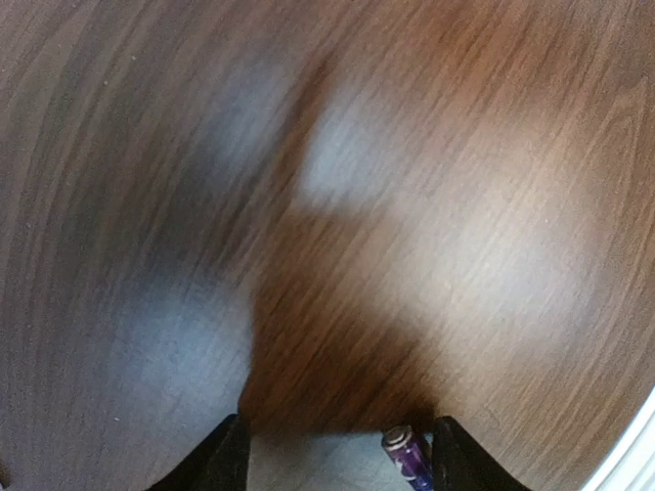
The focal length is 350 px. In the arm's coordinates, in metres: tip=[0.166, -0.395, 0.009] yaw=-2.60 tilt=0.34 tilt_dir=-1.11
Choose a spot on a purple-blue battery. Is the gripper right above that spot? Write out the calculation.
Purple-blue battery: pixel (403, 445)
Spot straight below the gripper: (339, 429)
Error right in the picture ≈ 0.018 m
Error up in the picture ≈ -0.003 m
Picture right, in the arm's axes = (cos(yaw), sin(yaw)) = (cos(-2.60), sin(-2.60)) = (-0.857, -0.516)
Picture up, in the arm's axes = (-sin(yaw), cos(yaw)) = (0.516, -0.857)
Move = error right * picture right + error up * picture up = 0.018 * (-0.857, -0.516) + (-0.003) * (0.516, -0.857) = (-0.017, -0.007) m
Target = tip + move = (0.166, -0.395) + (-0.017, -0.007) = (0.149, -0.402) m
Distance to move = sqrt((-0.017)^2 + (-0.007)^2) = 0.018 m
Lined up (within 0.02 m)? 0.018 < 0.02, so yes
